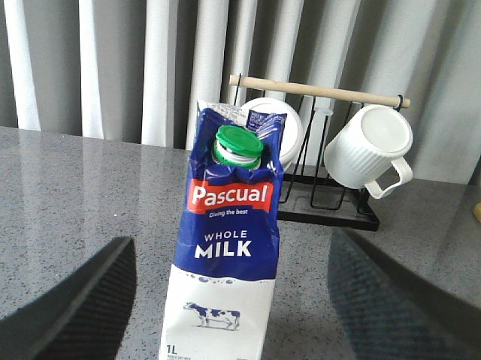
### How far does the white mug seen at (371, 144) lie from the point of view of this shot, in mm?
438 millimeters

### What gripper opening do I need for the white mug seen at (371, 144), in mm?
97 millimeters

